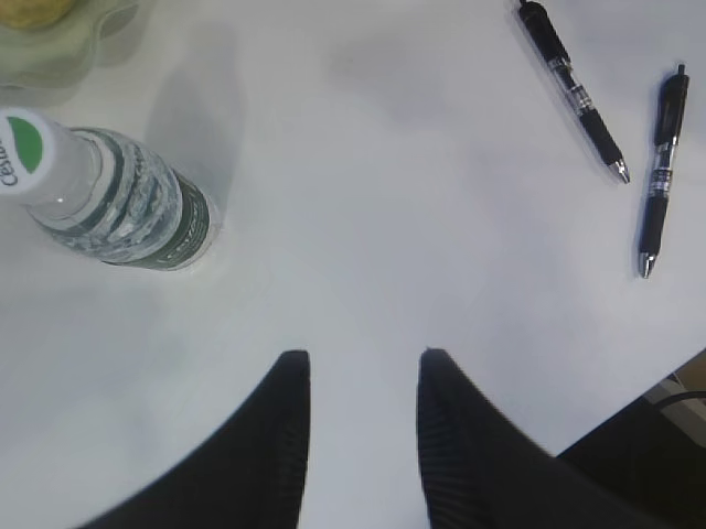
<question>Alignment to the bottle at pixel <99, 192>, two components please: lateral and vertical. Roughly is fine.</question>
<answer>109 mm left / 12 mm up.</answer>
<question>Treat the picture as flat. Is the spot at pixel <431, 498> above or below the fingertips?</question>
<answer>Below.</answer>
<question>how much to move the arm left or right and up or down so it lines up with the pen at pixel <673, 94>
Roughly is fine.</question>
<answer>210 mm right / 35 mm up.</answer>
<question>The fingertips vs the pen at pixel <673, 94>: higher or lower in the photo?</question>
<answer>Lower.</answer>
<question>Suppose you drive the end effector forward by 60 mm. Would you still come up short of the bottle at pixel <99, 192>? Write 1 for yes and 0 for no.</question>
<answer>1</answer>
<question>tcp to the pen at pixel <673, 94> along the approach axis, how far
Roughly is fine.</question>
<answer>280 mm.</answer>
